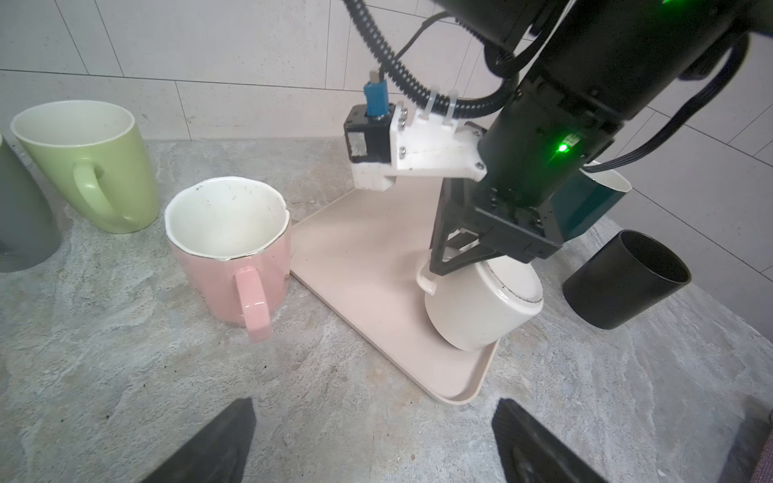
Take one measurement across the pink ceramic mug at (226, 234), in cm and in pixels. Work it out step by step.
Actual size ≈ 11.3 cm
Opposite edges: (225, 321), (228, 177)
Size in the image = √((228 − 225)² + (321 − 177)²) = 144 px
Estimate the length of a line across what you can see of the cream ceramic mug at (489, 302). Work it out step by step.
Actual size ≈ 10.5 cm
Opposite edges: (426, 311), (542, 296)
Size in the image = √((542 − 426)² + (311 − 296)²) = 117 px
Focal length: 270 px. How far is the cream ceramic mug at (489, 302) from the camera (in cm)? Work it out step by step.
Distance from the camera = focal length × actual size / size in the image = 270 × 10.5 / 117 = 24.2 cm
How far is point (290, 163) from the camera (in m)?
0.45
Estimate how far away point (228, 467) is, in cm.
7.6
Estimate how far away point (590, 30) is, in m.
0.13
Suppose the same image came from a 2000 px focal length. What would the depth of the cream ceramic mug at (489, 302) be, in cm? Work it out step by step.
Distance from the camera = focal length × actual size / size in the image = 2000 × 10.5 / 117 = 179.5 cm
